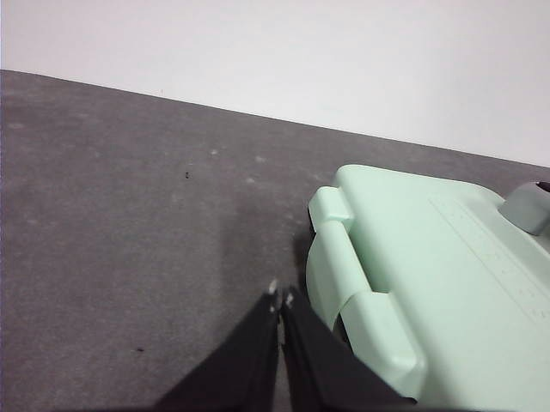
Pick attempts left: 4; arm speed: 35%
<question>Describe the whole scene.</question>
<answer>A pale mint-green object with rounded edges and a handle-like bar along its side sits on the right of a dark, speckled surface. A plain pale background runs across the top, and dark gripper fingers reach in from the bottom edge. Part of a grey object is visible at the right edge.</answer>
<question>Could you estimate how far the point at <368, 249> is from the camera?</question>
<answer>10.1 inches.</answer>
<question>Work out how far the point at <430, 258> is from the camera's viewpoint.</question>
<answer>9.6 inches.</answer>
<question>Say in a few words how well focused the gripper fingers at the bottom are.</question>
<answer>Blurry and out of focus</answer>
<question>the point at <180, 14> or the point at <382, 249> nearer to camera</question>
<answer>The point at <382, 249>.</answer>
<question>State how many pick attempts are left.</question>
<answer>There are 4 pick attempts left.</answer>
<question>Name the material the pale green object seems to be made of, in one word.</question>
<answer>Plastic</answer>
<question>Which object lies further away from the lens, the point at <120, 231> or the point at <273, 328>?</question>
<answer>The point at <120, 231>.</answer>
